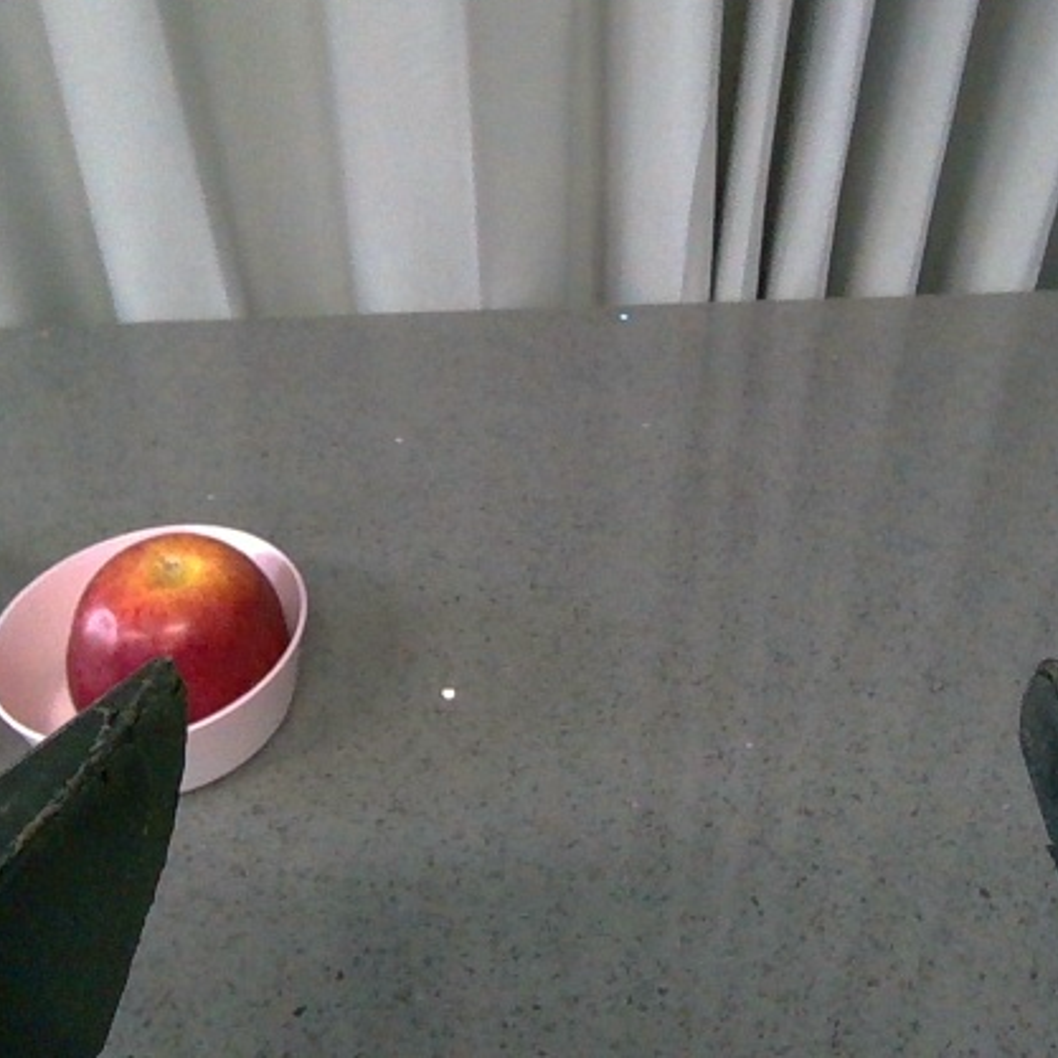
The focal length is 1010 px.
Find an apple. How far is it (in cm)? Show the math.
Position in the image: (178, 594)
Edges: (73, 614), (288, 638)
Size in the image = √((288 - 73)² + (638 - 614)²) = 216 px
Actual size ≈ 7.7 cm
Depth = focal length · actual size / size in the image = 1010 · 7.7 / 216 = 36.0 cm
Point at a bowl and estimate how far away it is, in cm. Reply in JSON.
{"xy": [26, 678], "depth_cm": 38.1}
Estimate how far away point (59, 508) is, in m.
0.526
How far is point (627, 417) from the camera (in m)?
0.601
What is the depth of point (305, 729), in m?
0.396
